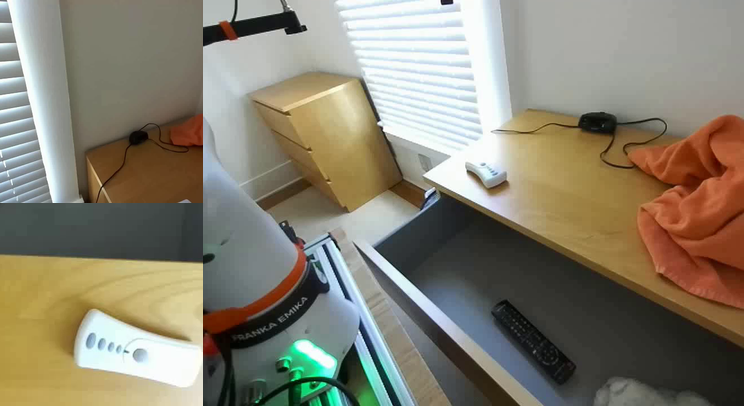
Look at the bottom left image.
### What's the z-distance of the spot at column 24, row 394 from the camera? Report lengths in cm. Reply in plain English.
The spot at column 24, row 394 is at a depth of 55.3 cm.

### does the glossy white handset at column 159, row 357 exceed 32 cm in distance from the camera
yes

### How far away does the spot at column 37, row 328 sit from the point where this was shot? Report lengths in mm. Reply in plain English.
Along the camera's viewing axis, the spot at column 37, row 328 is 544 mm out.

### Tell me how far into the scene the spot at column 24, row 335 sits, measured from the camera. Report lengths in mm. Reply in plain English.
In camera coordinates, the spot at column 24, row 335 has a depth of 542 mm.

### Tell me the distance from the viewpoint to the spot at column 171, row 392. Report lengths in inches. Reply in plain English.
The spot at column 171, row 392 has a depth from the camera of 23.0 in.

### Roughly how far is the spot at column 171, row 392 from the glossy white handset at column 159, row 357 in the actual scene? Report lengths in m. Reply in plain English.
The spot at column 171, row 392 and the glossy white handset at column 159, row 357 sit about 0.057 m from each other.

